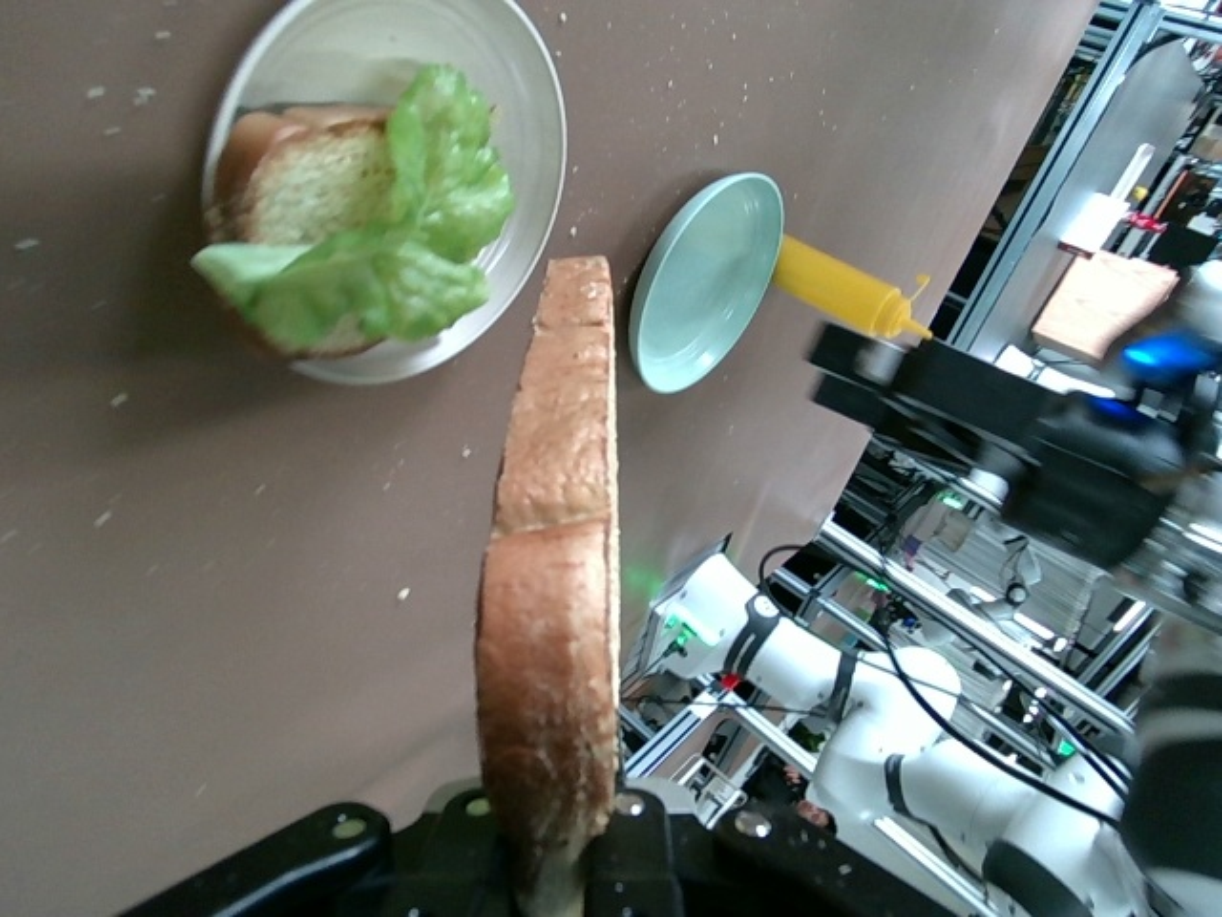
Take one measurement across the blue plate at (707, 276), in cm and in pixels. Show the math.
Real size ≈ 19.9 cm
Edge pixels: (647, 384), (760, 174)
Size in pixels = √((760 − 647)² + (384 − 174)²) = 238 px
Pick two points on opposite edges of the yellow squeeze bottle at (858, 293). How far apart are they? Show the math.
Real size ≈ 13.4 cm
Edge pixels: (776, 270), (910, 308)
Size in pixels = √((910 − 776)² + (308 − 270)²) = 139 px
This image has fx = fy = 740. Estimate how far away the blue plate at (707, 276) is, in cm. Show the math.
Depth = focal length × real size / size in pixels = 740 × 19.9 / 238 = 61.9 cm
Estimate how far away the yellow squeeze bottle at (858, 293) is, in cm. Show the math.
Depth = focal length × real size / size in pixels = 740 × 13.4 / 139 = 71.3 cm
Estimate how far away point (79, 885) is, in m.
0.471
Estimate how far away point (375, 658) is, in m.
0.594
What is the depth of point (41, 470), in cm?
31.5
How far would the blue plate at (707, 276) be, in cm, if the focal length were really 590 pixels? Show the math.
Depth = focal length × real size / size in pixels = 590 × 19.9 / 238 = 49.3 cm
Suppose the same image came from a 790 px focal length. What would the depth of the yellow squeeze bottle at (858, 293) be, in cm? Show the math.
Depth = focal length × real size / size in pixels = 790 × 13.4 / 139 = 76.2 cm
